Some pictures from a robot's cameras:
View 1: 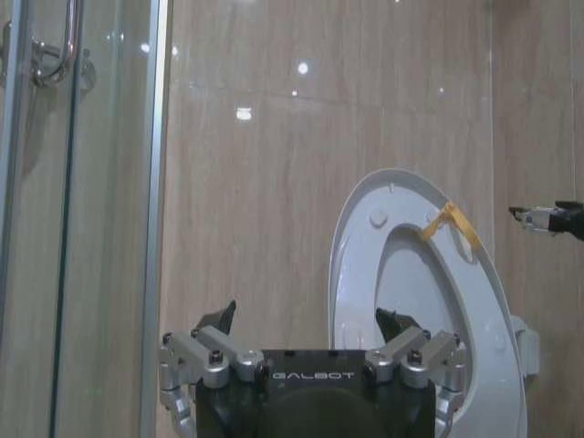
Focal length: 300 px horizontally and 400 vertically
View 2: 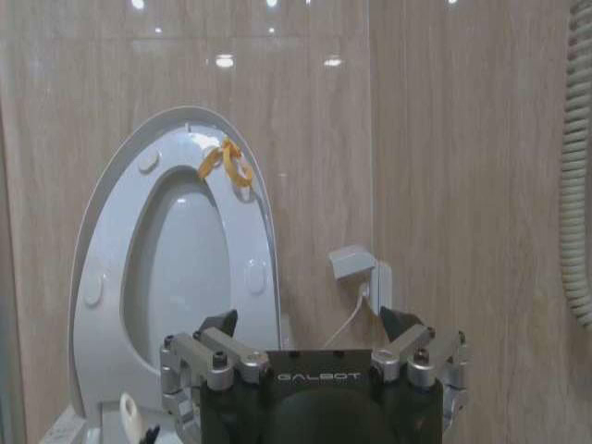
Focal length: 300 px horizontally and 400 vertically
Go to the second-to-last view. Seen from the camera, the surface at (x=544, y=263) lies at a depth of 834 millimetres.
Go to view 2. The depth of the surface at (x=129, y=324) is 563 millimetres.
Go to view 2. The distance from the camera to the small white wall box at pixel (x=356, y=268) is 783 millimetres.
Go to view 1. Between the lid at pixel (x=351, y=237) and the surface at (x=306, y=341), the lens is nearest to the lid at pixel (x=351, y=237).
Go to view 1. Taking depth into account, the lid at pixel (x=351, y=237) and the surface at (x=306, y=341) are 373 millimetres apart.
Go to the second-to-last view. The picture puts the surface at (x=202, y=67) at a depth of 893 millimetres.
